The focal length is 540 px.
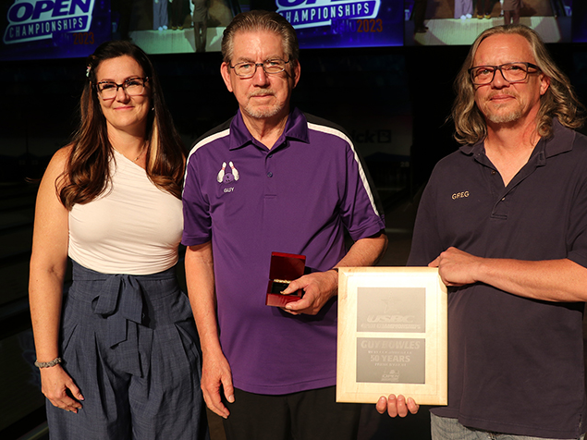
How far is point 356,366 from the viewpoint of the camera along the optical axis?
3.55 feet

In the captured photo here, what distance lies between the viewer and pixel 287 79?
1180 mm

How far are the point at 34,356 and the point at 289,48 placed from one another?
2413 mm

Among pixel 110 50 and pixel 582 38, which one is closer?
pixel 110 50

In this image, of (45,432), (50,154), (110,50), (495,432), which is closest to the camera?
(495,432)

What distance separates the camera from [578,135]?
3.49 ft

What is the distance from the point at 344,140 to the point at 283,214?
9.1 inches

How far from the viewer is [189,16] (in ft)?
22.9

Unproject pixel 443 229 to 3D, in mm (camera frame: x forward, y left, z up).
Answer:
(1169, -328, -21)

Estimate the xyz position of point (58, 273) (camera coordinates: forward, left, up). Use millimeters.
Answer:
(1358, 581, -132)

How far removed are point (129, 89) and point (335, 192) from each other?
56 cm

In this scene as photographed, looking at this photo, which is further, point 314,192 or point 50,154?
point 50,154

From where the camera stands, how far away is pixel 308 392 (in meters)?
1.23

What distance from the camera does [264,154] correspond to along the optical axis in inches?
48.5

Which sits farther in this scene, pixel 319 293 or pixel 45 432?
pixel 45 432

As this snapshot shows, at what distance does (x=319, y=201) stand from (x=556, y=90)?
0.55m

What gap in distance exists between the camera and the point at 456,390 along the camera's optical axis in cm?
111

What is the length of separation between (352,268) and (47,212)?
0.76 metres

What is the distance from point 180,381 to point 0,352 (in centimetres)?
207

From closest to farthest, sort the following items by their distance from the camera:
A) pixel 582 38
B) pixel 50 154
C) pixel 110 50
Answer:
pixel 110 50, pixel 582 38, pixel 50 154

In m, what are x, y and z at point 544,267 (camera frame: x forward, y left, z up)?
(0.98, -0.47, -0.09)

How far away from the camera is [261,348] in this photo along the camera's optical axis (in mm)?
1216

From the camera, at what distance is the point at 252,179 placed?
1.23 meters
